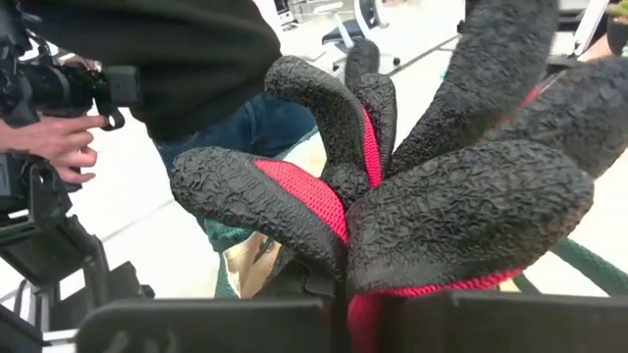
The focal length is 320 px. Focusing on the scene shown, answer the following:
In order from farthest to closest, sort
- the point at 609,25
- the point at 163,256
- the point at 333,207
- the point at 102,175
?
the point at 102,175
the point at 163,256
the point at 609,25
the point at 333,207

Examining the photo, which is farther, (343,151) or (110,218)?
(110,218)

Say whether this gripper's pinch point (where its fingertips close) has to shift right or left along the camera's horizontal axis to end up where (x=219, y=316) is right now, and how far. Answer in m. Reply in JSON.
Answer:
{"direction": "left", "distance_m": 0.021}

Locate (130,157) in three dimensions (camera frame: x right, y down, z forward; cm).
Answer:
(-165.6, -19.5, 288.5)

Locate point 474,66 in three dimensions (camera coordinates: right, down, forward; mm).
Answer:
(45, -31, 86)

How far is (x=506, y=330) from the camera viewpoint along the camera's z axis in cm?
3.5

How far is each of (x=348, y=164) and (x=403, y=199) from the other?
0.110ft

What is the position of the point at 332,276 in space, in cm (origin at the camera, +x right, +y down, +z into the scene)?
(0.4, 2.1, 6.8)

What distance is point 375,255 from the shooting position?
0.215ft

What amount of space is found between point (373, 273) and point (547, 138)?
0.142ft

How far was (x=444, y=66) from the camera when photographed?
9.200 ft

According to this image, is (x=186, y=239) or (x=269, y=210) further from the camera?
(x=186, y=239)

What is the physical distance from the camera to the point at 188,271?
153.5 cm

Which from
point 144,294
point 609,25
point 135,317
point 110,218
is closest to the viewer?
point 135,317

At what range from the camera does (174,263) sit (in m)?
1.605

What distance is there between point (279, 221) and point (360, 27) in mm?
3008

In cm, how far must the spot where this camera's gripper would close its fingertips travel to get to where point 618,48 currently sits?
58.1

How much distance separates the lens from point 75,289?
33.7 cm

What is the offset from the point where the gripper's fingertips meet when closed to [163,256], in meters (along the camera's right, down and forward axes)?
(-0.791, 0.392, 1.559)

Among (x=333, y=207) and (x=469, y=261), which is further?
(x=333, y=207)

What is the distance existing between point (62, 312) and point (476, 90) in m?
0.404

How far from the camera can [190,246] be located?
1.679m

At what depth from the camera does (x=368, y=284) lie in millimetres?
66

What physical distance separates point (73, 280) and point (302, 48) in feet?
13.019

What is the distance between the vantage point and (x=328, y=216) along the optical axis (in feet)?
0.251

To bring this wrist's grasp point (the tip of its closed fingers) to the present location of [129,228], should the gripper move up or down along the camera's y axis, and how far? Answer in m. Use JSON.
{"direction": "down", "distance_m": 0.295}

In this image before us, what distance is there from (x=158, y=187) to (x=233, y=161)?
2.472 metres
